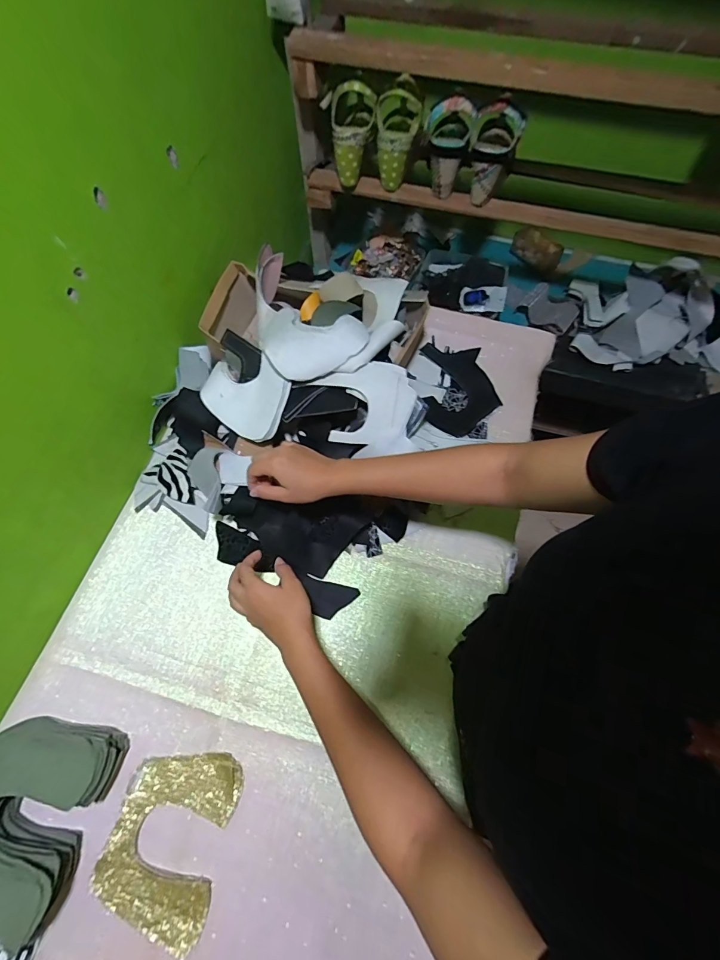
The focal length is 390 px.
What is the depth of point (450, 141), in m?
0.66
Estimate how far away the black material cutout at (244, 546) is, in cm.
58.2
